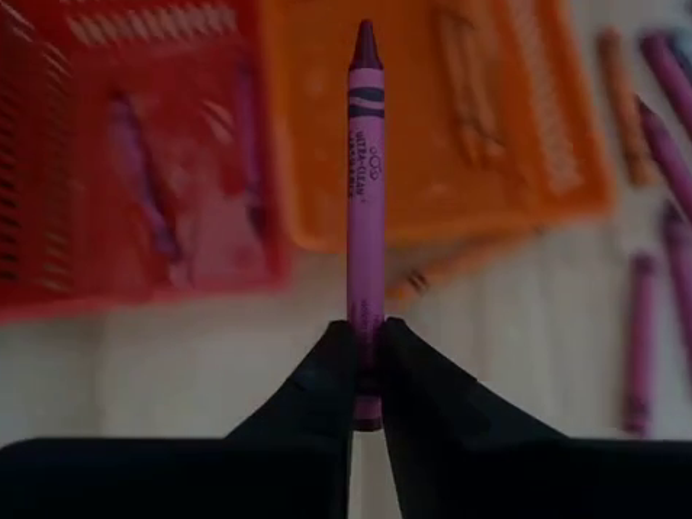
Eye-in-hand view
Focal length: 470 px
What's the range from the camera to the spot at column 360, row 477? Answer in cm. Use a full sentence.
In camera coordinates, the spot at column 360, row 477 has a depth of 19.2 centimeters.
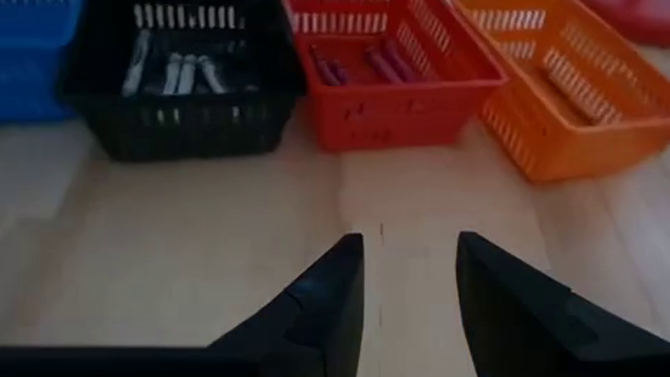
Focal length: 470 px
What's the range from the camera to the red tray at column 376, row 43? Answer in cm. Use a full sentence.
In camera coordinates, the red tray at column 376, row 43 has a depth of 35.8 centimeters.
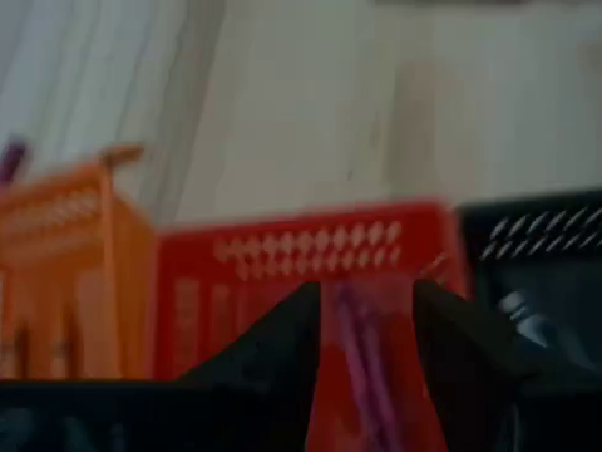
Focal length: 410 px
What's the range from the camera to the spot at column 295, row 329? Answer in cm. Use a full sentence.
In camera coordinates, the spot at column 295, row 329 has a depth of 7.5 centimeters.
